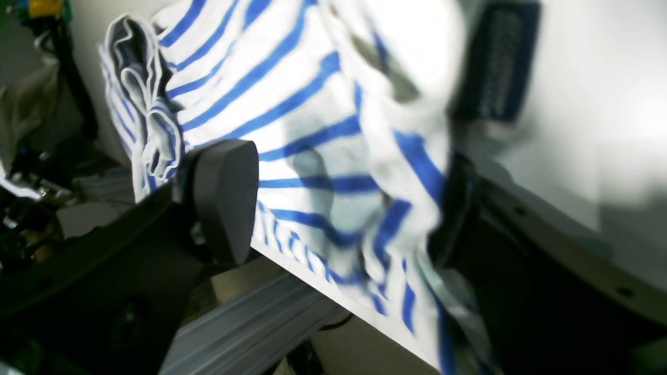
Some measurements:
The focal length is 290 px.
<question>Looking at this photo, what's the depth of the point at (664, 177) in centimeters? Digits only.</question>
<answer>7</answer>
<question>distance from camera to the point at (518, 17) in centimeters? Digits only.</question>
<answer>8</answer>
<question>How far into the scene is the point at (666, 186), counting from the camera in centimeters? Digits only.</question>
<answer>7</answer>
